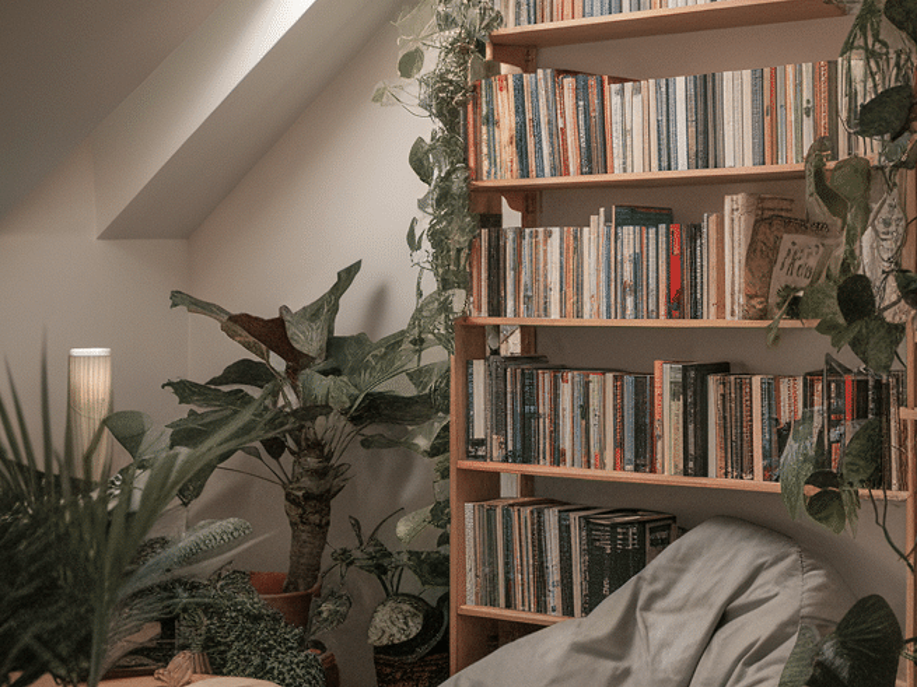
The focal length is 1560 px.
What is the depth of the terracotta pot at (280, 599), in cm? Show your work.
Opposite edges: (249, 581), (311, 605)
Real size ≈ 18.0 cm
Size in the image = √((311 − 249)² + (605 − 581)²) = 66 px
Depth = focal length × real size / size in the image = 1560 × 18.0 / 66 = 425.5 cm
